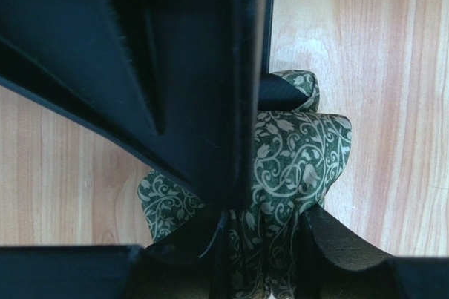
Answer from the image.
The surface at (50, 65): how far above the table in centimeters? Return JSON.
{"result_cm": 8.9}

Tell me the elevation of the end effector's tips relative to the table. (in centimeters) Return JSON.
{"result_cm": 1.6}

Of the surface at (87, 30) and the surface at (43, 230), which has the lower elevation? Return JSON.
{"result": "surface at (43, 230)"}

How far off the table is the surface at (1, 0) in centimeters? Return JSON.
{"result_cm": 9.6}

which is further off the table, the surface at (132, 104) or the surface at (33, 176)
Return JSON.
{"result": "surface at (132, 104)"}

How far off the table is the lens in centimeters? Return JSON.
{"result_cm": 16.2}

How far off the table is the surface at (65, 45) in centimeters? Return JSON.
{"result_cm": 9.2}

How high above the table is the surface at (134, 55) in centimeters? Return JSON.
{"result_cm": 9.4}

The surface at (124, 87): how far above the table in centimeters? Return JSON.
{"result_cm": 8.9}

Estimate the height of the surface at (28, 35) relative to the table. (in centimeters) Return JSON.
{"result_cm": 9.2}

